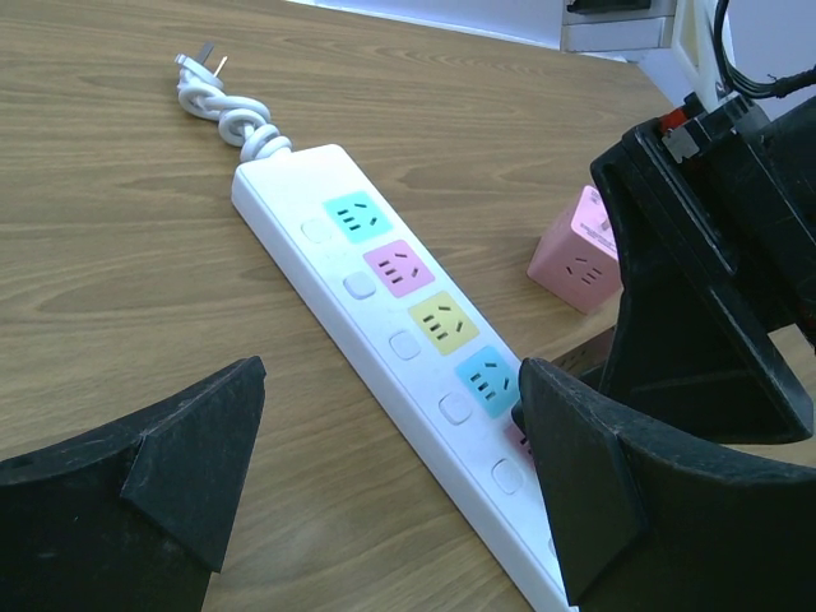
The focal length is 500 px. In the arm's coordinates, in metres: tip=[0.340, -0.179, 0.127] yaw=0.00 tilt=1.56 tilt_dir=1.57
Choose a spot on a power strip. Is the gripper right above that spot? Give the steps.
Power strip: at (415, 338)
Where the gripper would land: (309, 490)
Gap right in the image: about 0.041 m
Gap up in the image: about 0.076 m
Image right, in the arm's axes = (cos(yaw), sin(yaw)) = (cos(0.00), sin(0.00)) = (1.000, 0.000)
Image up, in the arm's axes = (-sin(yaw), cos(yaw)) = (0.000, 1.000)
Move = gap right * image right + gap up * image up = 0.041 * (1.000, 0.000) + 0.076 * (0.000, 1.000) = (0.041, 0.076) m
Target = tip + move = (0.340, -0.179) + (0.041, 0.076) = (0.381, -0.103) m
Distance to move = sqrt(0.041^2 + 0.076^2) = 0.086 m
Lined up (within 0.02 m)? 0.086 >= 0.02, so no
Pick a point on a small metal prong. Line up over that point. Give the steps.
Small metal prong: at (208, 47)
Where the gripper would land: (309, 490)
Gap right in the image: about -0.124 m
Gap up in the image: about 0.315 m
Image right, in the arm's axes = (cos(yaw), sin(yaw)) = (cos(0.00), sin(0.00)) = (1.000, 0.000)
Image up, in the arm's axes = (-sin(yaw), cos(yaw)) = (0.000, 1.000)
Move = gap right * image right + gap up * image up = -0.124 * (1.000, 0.000) + 0.315 * (0.000, 1.000) = (-0.124, 0.315) m
Target = tip + move = (0.340, -0.179) + (-0.124, 0.315) = (0.216, 0.136) m
Distance to move = sqrt((-0.124)^2 + 0.315^2) = 0.339 m
Lined up already (within 0.02 m)? 0.339 >= 0.02, so no
